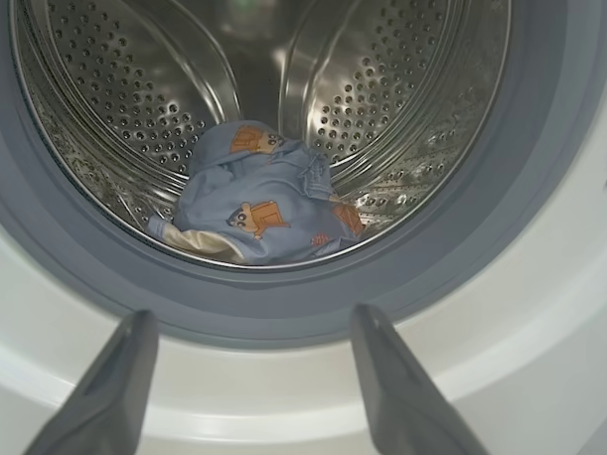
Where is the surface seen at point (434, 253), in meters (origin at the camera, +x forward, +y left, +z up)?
(0.303, -0.080, -0.016)

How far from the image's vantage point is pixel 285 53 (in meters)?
0.52

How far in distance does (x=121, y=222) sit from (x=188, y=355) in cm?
10.3

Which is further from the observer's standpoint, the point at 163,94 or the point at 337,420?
the point at 163,94

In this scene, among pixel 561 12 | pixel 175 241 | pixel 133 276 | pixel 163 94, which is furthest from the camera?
pixel 163 94

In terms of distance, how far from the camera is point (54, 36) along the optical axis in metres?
0.45

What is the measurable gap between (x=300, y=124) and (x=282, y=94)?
38 millimetres

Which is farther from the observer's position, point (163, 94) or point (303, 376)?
point (163, 94)

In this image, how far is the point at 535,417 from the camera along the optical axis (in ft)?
1.20

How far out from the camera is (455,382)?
0.34 m

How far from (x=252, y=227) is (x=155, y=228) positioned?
0.07 meters

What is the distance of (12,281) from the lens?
257 mm

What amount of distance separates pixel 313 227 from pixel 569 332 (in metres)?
0.19

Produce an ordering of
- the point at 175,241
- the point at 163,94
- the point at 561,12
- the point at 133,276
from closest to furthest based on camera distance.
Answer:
the point at 561,12, the point at 133,276, the point at 175,241, the point at 163,94

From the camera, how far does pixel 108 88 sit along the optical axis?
1.551ft

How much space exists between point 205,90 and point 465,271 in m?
0.34

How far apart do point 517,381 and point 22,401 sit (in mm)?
324

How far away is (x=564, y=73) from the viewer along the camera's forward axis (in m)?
0.23

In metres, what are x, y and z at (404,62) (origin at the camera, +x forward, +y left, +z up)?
(0.520, -0.106, 0.173)

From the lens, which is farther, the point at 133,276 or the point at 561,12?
the point at 133,276

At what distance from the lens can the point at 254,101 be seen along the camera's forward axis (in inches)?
20.86

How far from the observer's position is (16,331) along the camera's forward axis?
277mm

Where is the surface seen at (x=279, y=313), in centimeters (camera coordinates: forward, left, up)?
(31.6, 1.5, -5.6)
